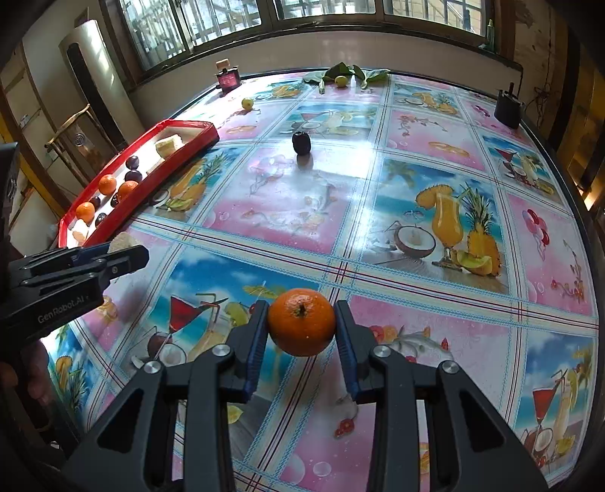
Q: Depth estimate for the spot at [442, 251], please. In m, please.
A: 0.147
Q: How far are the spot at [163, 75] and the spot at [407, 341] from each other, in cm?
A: 190.2
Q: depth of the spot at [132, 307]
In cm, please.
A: 16.1
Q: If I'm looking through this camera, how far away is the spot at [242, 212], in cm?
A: 19.9
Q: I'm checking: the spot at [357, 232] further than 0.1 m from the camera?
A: yes
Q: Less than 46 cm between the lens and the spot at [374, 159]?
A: yes
